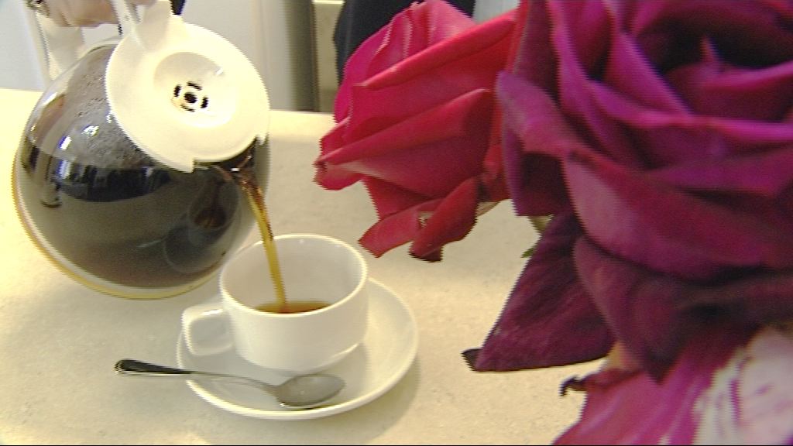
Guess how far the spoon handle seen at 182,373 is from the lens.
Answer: 25.6 inches
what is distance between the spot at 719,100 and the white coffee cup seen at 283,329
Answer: 11.7 inches
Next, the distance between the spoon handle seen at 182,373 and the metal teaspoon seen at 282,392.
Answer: 2.3 inches
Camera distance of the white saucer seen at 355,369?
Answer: 26.9 inches
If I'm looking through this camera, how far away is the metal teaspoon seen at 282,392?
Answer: 25.6 inches
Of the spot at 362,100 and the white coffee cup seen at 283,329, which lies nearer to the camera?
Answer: The spot at 362,100
